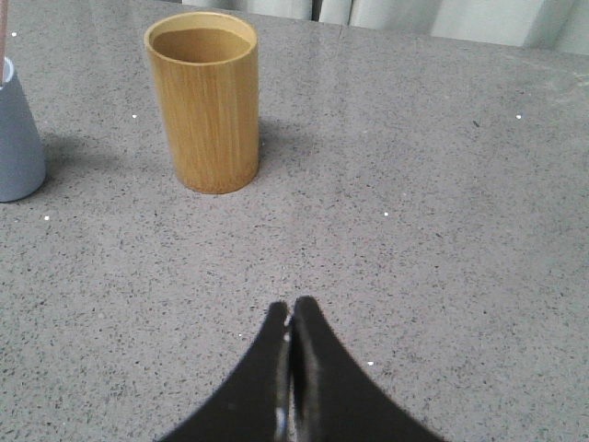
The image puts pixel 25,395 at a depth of 285mm.
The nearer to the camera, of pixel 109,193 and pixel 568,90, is pixel 109,193.
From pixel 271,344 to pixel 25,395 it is 269mm.
